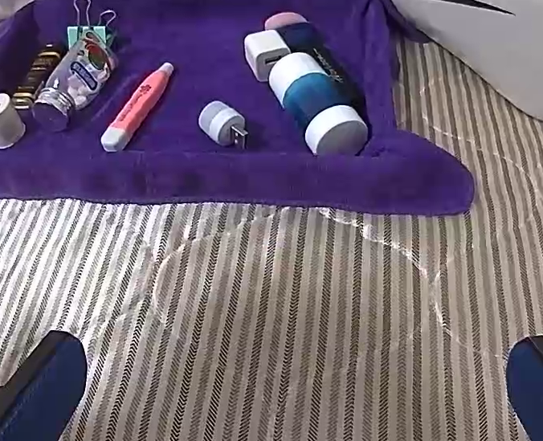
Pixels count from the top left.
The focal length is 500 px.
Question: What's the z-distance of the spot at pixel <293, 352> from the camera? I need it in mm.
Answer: 240 mm

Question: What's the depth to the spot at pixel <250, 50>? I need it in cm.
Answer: 34.6 cm

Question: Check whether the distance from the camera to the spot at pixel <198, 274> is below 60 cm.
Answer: yep

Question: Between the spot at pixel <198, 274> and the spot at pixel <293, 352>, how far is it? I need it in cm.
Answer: 6.9 cm

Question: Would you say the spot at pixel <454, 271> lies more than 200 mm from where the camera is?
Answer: yep

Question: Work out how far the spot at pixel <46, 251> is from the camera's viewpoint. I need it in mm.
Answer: 286 mm

